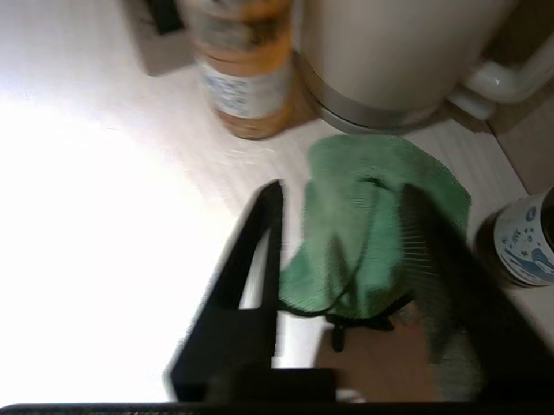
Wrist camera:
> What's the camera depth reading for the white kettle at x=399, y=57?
I'd estimate 22.2 cm.
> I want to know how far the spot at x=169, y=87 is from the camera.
Somewhere near 34.8 cm.
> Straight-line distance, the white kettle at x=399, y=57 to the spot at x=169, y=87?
Roughly 21.4 cm in a straight line.
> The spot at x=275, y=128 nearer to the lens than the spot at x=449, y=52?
no
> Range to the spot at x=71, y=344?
I'd say 28.7 cm.
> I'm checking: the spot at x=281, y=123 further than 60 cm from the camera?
no
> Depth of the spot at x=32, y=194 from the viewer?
I'd estimate 32.1 cm.
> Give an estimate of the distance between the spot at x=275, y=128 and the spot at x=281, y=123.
Approximately 0.7 cm.
